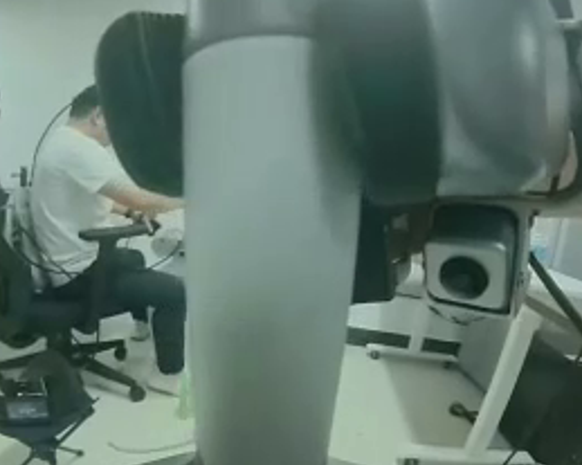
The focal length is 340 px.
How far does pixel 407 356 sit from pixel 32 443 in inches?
79.77

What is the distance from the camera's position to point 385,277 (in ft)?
0.411

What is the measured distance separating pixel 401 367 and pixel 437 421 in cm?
52.4

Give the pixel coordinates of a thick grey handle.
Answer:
[264, 160]

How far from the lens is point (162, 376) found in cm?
134.7

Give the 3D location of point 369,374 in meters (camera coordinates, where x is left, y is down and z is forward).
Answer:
(-0.453, 0.779, 1.782)

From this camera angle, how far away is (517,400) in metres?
1.290

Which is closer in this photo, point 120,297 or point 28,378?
point 28,378

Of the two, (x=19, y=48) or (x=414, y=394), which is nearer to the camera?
(x=414, y=394)

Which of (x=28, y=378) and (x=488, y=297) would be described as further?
(x=28, y=378)

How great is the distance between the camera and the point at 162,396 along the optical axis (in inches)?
49.65

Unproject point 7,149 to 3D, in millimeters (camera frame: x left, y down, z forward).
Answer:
(2232, -741, 2172)

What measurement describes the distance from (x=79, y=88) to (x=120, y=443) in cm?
233.5

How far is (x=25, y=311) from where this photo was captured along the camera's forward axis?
2.884ft

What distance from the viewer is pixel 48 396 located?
2.204 ft

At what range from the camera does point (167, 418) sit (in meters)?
1.130

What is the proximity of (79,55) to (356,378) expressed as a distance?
2842mm

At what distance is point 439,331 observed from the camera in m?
2.064
